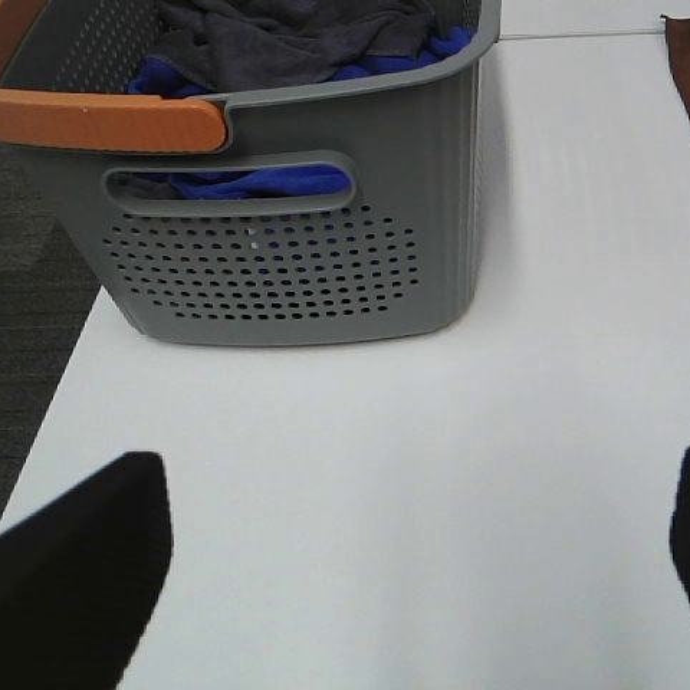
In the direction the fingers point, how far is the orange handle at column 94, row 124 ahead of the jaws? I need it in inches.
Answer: About 8.6 inches, forward only.
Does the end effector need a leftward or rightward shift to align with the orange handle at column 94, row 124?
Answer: Left, as far as I can tell.
